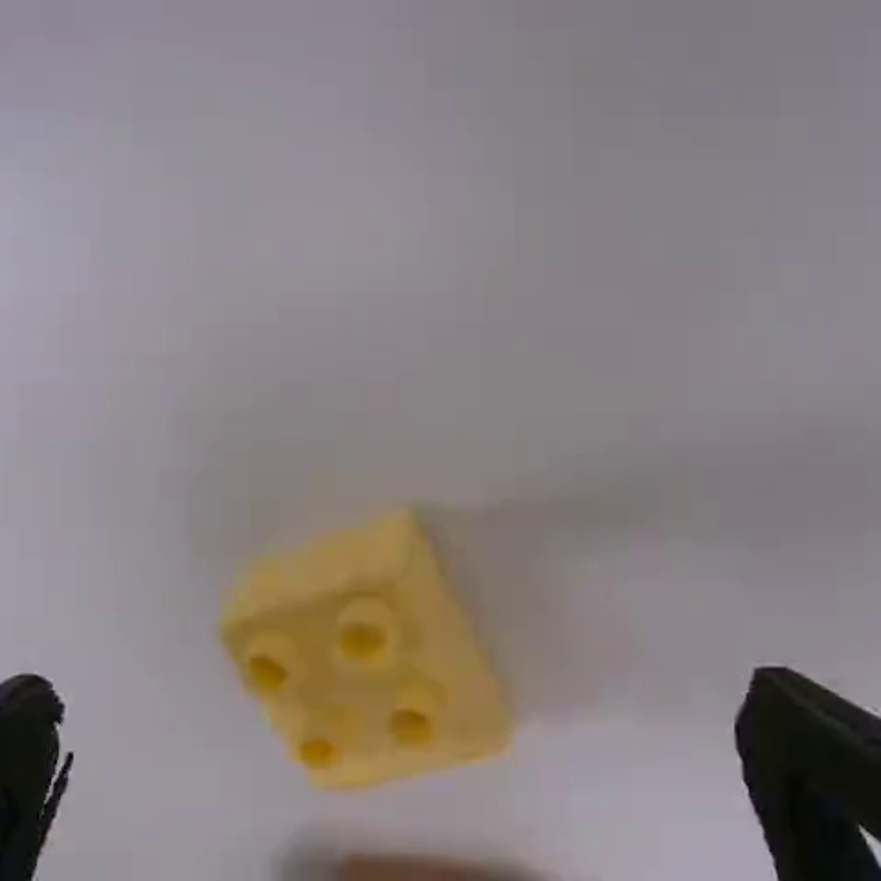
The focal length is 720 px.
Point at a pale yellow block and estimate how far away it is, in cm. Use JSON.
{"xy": [345, 632], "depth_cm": 10.6}
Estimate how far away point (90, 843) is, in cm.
16.4
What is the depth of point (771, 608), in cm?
11.6
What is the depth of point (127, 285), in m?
0.109
